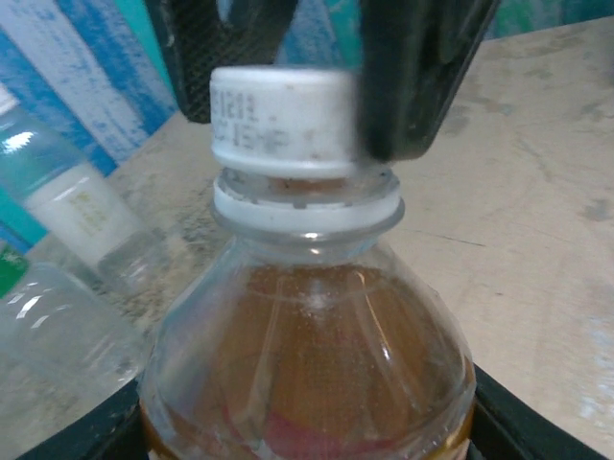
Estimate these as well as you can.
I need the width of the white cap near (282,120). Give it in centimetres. 1.3 centimetres.
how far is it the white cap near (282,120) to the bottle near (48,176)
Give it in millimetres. 313 millimetres.
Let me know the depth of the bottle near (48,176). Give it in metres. 0.286 metres.
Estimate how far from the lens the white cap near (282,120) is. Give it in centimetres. 4.5 centimetres.
